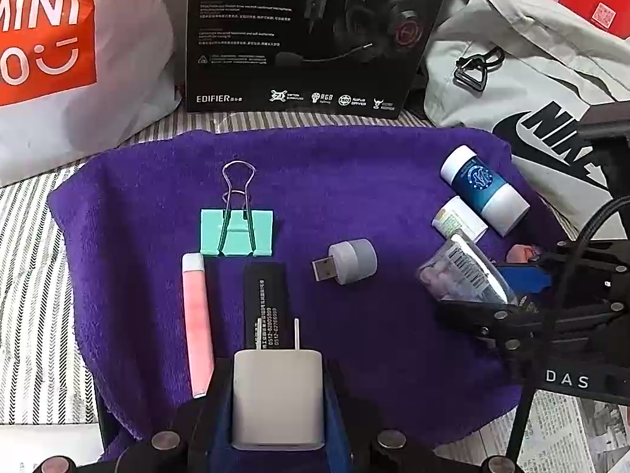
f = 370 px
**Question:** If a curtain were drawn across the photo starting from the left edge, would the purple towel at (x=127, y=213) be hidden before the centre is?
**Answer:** yes

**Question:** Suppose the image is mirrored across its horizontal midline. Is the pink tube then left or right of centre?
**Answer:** left

